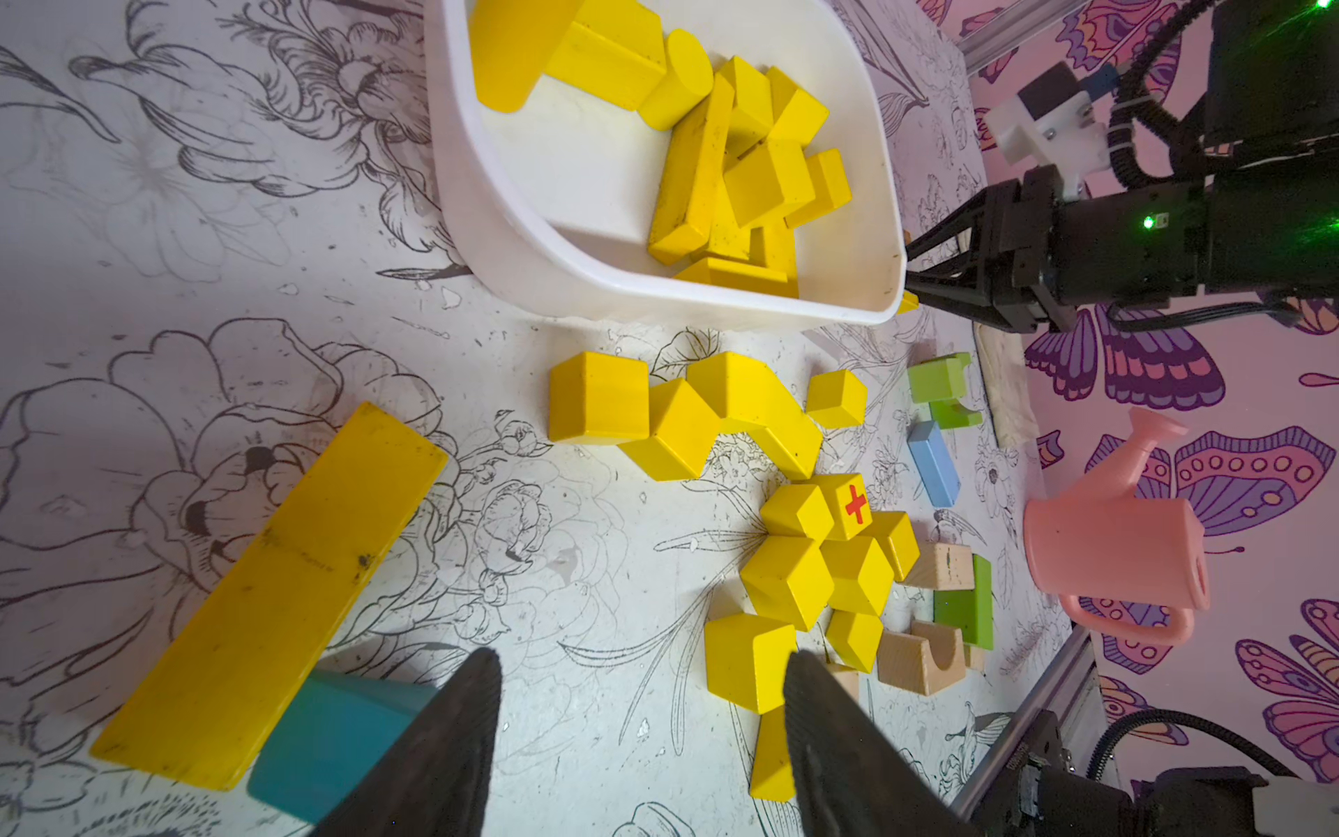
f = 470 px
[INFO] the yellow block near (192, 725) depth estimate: 113 mm
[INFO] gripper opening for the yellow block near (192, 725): 30 mm
